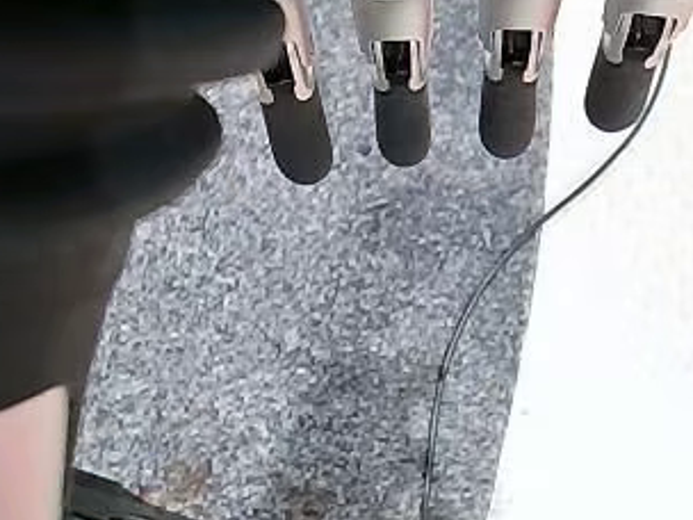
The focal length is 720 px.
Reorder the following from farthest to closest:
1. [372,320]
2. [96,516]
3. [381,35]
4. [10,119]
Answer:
[372,320]
[96,516]
[381,35]
[10,119]

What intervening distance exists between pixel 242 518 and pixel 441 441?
0.493 feet

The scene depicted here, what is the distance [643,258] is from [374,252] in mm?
233

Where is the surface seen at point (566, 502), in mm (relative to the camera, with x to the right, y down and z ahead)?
(170, 188, 528)

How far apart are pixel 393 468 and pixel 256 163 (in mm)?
253

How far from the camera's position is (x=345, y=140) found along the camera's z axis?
0.583m

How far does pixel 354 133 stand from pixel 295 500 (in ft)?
0.933

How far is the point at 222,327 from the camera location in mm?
535

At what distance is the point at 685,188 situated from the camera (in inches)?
24.14

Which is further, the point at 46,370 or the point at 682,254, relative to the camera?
the point at 682,254

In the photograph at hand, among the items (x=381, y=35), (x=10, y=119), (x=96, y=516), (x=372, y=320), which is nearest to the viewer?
(x=10, y=119)

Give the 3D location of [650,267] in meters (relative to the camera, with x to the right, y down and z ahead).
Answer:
(0.261, 0.007, 0.589)

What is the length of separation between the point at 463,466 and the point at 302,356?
14.6 cm

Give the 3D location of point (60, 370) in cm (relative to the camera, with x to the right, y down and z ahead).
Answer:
(-2.2, 0.9, 6.1)

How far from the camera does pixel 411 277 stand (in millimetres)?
559

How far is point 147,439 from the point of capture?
0.510m

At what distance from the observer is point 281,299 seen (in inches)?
21.43

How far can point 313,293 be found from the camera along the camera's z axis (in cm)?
54.8

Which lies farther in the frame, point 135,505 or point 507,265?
point 507,265

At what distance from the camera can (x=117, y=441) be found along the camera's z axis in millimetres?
508

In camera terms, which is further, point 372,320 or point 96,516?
point 372,320

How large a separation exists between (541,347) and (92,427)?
33.2 centimetres

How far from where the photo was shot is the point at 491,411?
0.538 meters
